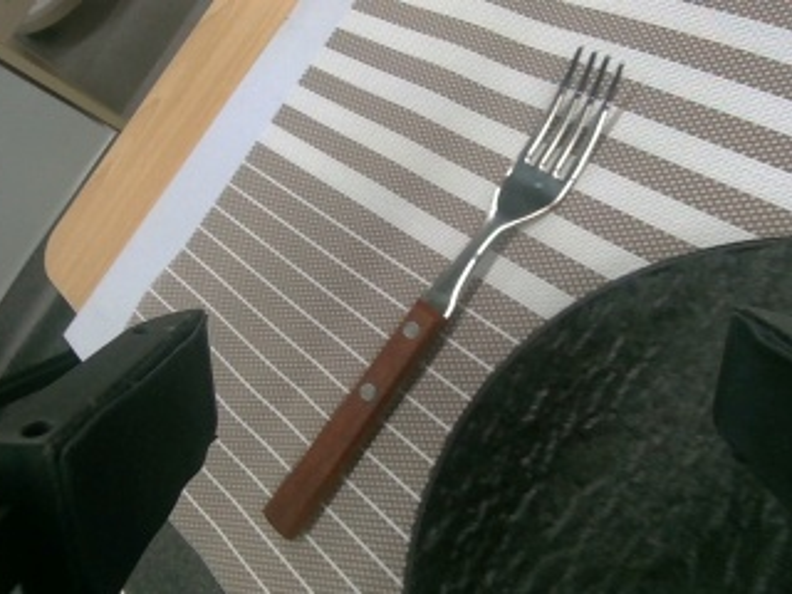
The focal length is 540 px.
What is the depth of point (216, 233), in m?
0.26
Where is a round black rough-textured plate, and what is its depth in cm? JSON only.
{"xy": [592, 496], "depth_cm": 15.1}
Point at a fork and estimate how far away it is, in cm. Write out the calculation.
Pixel: (560, 147)
Edge pixels: (287, 538), (607, 70)
Size in pixels = sqrt((607 - 287)**2 + (538 - 70)**2) = 567 px
True size ~ 20.8 cm
Depth = focal length * true size / size in pixels = 540 * 20.8 / 567 = 19.8 cm
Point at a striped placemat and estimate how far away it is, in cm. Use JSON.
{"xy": [770, 142], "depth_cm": 17.1}
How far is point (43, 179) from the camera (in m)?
1.12
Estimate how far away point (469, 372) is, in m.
0.19
